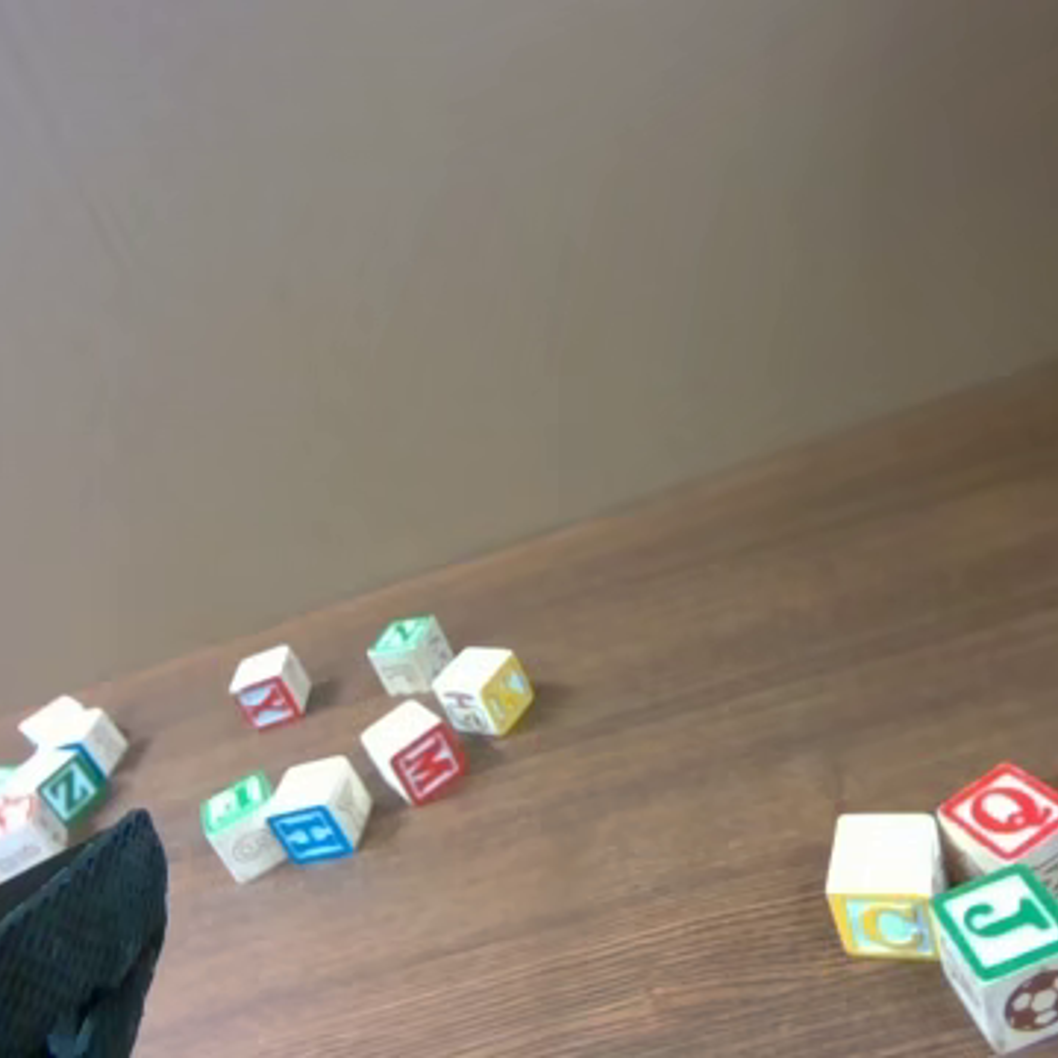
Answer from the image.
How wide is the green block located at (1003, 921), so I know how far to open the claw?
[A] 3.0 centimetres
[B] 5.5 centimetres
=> A
